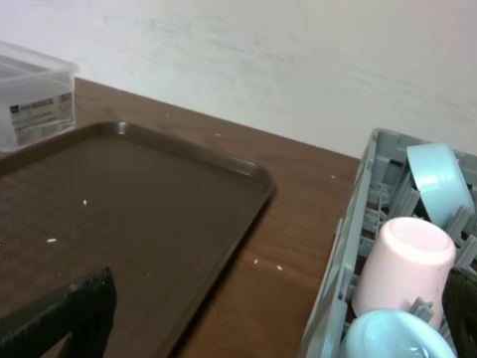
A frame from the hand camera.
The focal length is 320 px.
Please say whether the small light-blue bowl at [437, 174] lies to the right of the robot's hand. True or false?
true
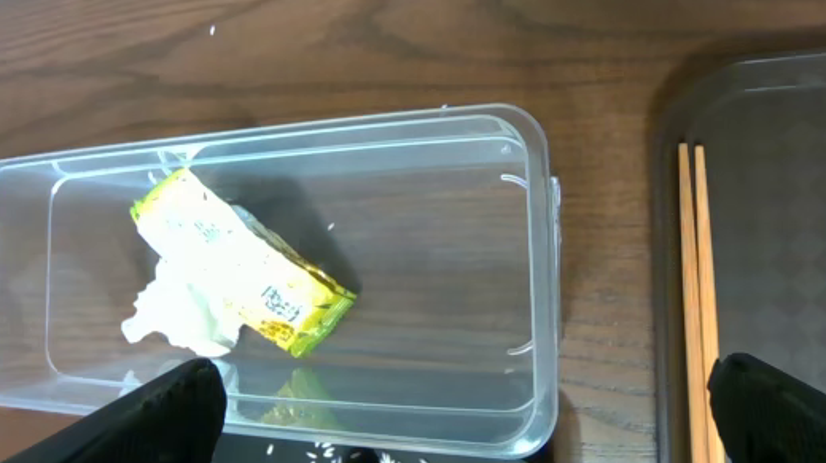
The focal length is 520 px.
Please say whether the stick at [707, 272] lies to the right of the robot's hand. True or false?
true
